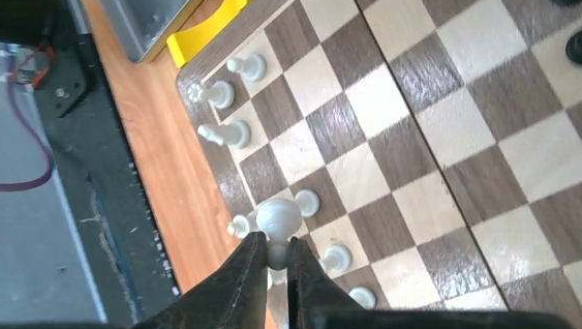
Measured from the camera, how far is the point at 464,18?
0.208m

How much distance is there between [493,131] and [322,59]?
10.0 cm

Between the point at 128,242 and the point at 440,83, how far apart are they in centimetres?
32.2

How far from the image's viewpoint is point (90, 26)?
1.407 ft

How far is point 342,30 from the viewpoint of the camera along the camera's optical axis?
0.245 meters

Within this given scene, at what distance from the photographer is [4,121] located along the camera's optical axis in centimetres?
53.8

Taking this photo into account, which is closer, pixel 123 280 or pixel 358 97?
pixel 358 97

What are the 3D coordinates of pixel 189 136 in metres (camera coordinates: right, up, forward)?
(-0.081, 0.022, 0.357)

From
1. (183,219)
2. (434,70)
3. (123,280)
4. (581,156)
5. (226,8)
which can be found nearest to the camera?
(581,156)

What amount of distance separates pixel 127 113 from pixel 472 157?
0.998 feet

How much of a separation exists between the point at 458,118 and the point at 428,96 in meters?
0.018

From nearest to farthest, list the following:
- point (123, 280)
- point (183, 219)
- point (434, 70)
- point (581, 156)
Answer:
point (581, 156) → point (434, 70) → point (183, 219) → point (123, 280)

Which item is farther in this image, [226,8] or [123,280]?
[123,280]

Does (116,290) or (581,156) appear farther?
(116,290)

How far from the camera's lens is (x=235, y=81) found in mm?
292

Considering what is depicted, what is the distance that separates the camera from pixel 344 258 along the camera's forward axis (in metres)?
0.249

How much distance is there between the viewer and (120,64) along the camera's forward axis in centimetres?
40.2

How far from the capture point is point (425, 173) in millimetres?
223

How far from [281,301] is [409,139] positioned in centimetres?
13.4

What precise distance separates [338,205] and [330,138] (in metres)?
0.039

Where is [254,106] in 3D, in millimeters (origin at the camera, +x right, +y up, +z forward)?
(-23, 36, 284)

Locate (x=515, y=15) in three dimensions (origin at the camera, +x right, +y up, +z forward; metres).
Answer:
(0.098, 0.065, 0.196)

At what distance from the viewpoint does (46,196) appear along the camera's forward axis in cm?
49.2
